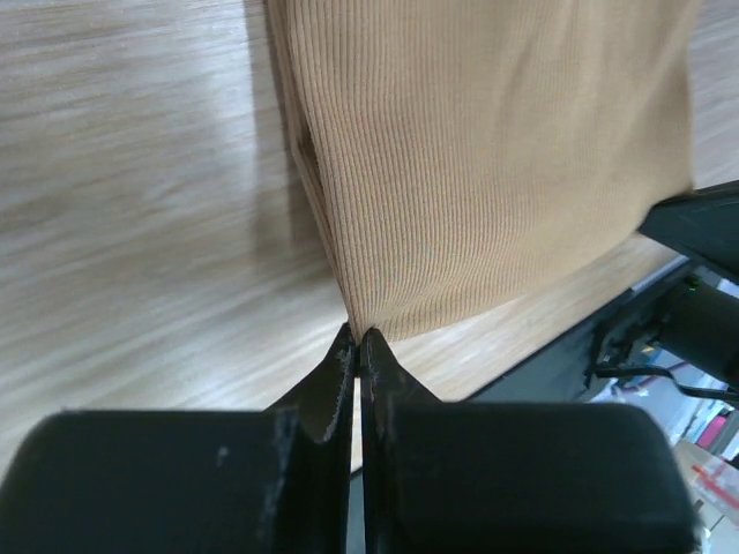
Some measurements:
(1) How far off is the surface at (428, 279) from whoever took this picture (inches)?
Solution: I'd say 6.0 in.
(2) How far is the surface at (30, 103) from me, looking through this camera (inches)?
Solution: Depth: 3.7 in.
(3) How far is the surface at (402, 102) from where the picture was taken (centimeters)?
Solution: It's roughly 13.5 cm from the lens.
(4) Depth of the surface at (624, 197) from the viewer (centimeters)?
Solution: About 19.6 cm.
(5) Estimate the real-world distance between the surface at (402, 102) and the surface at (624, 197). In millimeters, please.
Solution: Somewhere around 119 mm.
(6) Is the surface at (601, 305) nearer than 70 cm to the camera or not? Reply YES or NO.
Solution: YES
